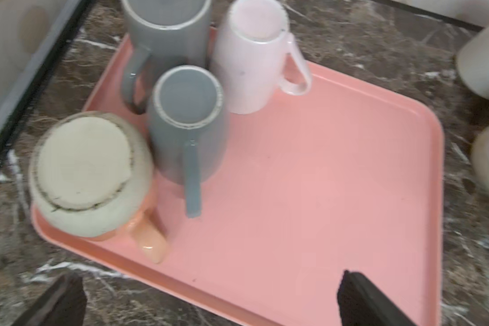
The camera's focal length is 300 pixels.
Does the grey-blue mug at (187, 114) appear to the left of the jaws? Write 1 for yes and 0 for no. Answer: 1
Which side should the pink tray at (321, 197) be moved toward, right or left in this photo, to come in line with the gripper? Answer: left
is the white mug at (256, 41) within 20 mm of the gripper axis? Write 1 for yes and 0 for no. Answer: 0
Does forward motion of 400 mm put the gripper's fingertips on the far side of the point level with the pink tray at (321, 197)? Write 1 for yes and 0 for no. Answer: 1
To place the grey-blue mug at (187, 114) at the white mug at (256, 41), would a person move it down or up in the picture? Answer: up
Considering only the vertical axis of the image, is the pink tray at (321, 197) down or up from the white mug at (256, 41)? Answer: down
